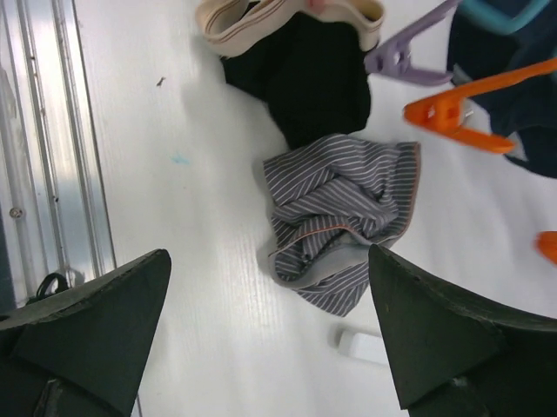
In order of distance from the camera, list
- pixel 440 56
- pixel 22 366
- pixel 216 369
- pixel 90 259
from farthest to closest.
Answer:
pixel 440 56
pixel 216 369
pixel 90 259
pixel 22 366

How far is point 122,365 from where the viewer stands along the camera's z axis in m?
0.104

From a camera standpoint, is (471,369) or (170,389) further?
(170,389)

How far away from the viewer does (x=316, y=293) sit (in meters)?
0.382

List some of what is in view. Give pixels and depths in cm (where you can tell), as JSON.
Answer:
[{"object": "crumpled grey-striped cloth underwear", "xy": [339, 217], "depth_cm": 35.0}, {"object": "beige-pink waistband", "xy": [369, 23], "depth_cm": 23.1}, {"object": "purple peg", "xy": [399, 56]}]

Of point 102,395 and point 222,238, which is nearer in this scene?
point 102,395

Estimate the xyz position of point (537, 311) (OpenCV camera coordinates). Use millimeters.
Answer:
(371, 145, 490)

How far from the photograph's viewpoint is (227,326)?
0.371m

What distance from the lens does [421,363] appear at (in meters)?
0.094

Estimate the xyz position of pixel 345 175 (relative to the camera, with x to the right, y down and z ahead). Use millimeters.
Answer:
(69, -37, 361)

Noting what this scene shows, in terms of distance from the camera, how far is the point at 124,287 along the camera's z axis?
10.6 centimetres

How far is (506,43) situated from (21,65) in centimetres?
44.7

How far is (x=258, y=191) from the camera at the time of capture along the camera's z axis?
387 mm

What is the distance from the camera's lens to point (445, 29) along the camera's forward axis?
46.8 cm

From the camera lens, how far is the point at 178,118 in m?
0.367

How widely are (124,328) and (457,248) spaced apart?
1.483 feet

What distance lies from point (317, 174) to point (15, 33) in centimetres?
32.4
